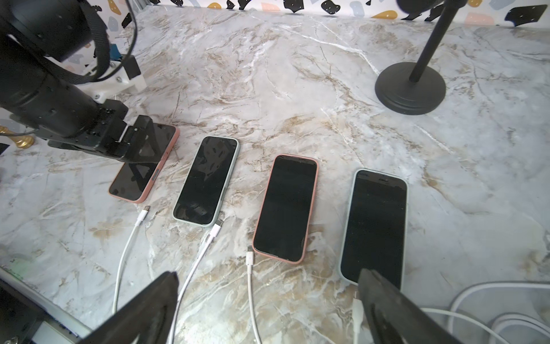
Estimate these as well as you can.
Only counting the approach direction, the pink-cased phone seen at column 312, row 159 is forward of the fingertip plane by 22 cm.
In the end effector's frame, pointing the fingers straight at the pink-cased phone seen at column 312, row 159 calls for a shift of 6 cm right and 4 cm down.
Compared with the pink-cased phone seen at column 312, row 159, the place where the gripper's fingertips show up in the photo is lower.
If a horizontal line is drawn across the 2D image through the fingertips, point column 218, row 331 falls below it.
